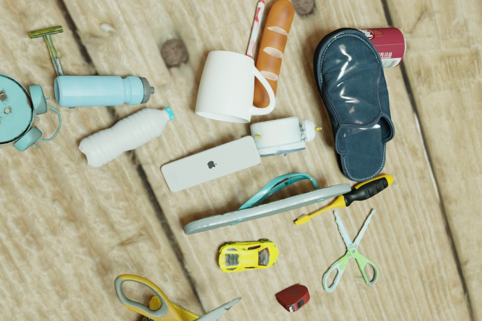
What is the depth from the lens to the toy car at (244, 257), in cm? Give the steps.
Edges: (217, 258), (278, 252)
True size across the view ≈ 10.0 cm
Size in the image = √((278 − 217)² + (258 − 252)²) = 61 px
Focal length ≈ 500 px
Depth = focal length × true size ÷ size in the image = 500 × 10.0 ÷ 61 = 82.0 cm
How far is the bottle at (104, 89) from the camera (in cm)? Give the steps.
Edges: (54, 91), (154, 91)
True size across the view ≈ 13.5 cm
Size in the image = 154 − 54 = 100 px
Depth = focal length × true size ÷ size in the image = 500 × 13.5 ÷ 100 = 67.5 cm
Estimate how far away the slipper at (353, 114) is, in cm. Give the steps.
Edges: (336, 30), (377, 175)
True size across the view ≈ 23.5 cm
Size in the image = √((377 − 336)² + (175 − 30)²) = 151 px
Depth = focal length × true size ÷ size in the image = 500 × 23.5 ÷ 151 = 77.8 cm
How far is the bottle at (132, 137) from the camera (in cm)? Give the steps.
Edges: (85, 155), (172, 112)
True size across the view ≈ 13.7 cm
Size in the image = √((172 − 85)² + (155 − 112)²) = 97 px
Depth = focal length × true size ÷ size in the image = 500 × 13.7 ÷ 97 = 70.6 cm
